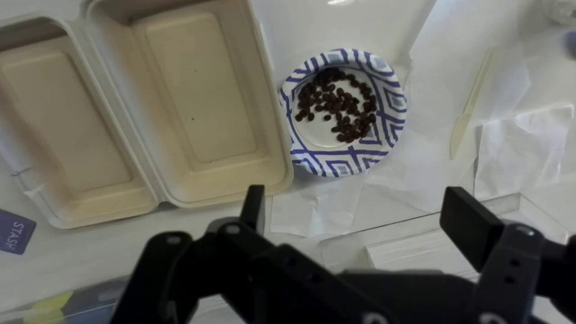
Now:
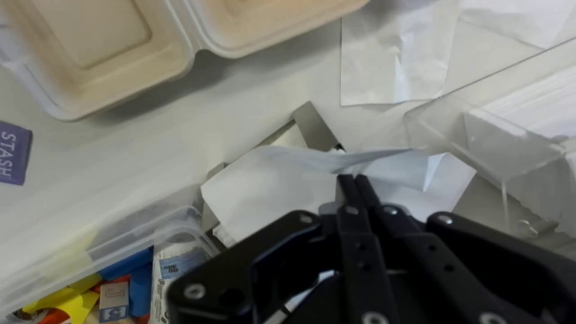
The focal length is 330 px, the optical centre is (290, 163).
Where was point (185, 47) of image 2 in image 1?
[152, 197]
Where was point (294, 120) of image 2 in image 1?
hidden
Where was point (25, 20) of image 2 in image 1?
[45, 160]
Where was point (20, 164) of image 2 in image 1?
[23, 242]
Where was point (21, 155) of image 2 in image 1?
[25, 236]
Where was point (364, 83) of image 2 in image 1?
[289, 220]
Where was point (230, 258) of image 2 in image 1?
on the gripper
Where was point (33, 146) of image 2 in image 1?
[34, 232]
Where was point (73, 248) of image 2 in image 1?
[52, 302]
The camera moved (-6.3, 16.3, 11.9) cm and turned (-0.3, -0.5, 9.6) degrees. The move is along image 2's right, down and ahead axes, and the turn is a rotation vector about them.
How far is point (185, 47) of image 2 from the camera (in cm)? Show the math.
Same point in image 1: (152, 197)
Lens distortion: small
Corrected for the turn = (152, 197) rotated by (0.3, 0.5, -9.6) degrees = (163, 217)
Parallax in y = 217 − 47 = 170 px
Pixels from centre = 217 − 163 = 54 px
Depth = (focal length × move down − pixels from centre × move ahead) ÷ parallax = (330 × 16.3 − 54 × 11.9) ÷ 170 = (5379 − 642.6) ÷ 170 = 4736.4 ÷ 170 = 27.9 cm
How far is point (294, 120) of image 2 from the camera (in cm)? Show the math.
Same point in image 1: hidden, so can't triangulate
Depth ≈ 33.6 cm
